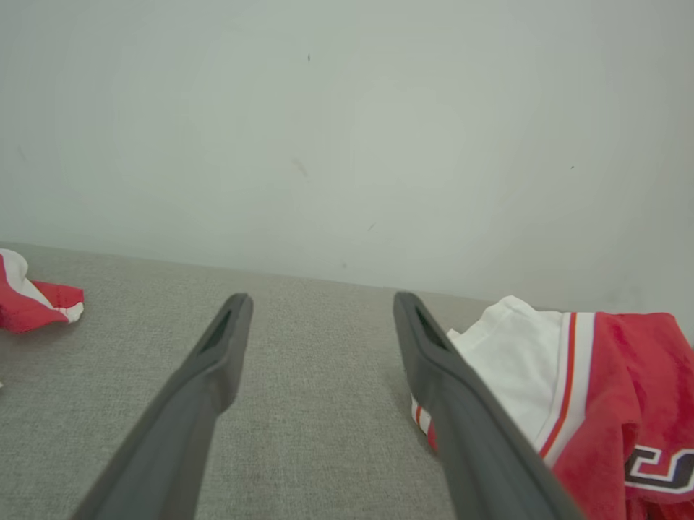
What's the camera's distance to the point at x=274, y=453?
Somewhere near 195 millimetres.
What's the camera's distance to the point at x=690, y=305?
Somewhere near 1051 millimetres.
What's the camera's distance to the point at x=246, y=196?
Somewhere near 602 millimetres.
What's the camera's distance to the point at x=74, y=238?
Somewhere near 557 millimetres.
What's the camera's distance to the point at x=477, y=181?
Somewhere near 705 millimetres.
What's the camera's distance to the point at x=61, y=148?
Somewhere near 497 millimetres.
